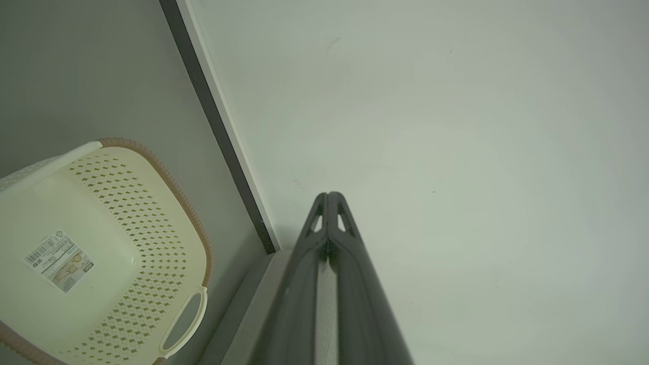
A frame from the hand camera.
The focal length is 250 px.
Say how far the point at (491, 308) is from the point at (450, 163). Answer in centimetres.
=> roughly 47.0 centimetres
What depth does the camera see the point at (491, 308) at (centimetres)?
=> roughly 67.3 centimetres
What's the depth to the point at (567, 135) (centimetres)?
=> roughly 41.2 centimetres
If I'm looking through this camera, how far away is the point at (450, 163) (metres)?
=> roughly 0.496 metres
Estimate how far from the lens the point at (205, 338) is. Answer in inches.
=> roughly 21.1 inches
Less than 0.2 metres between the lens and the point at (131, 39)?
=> no
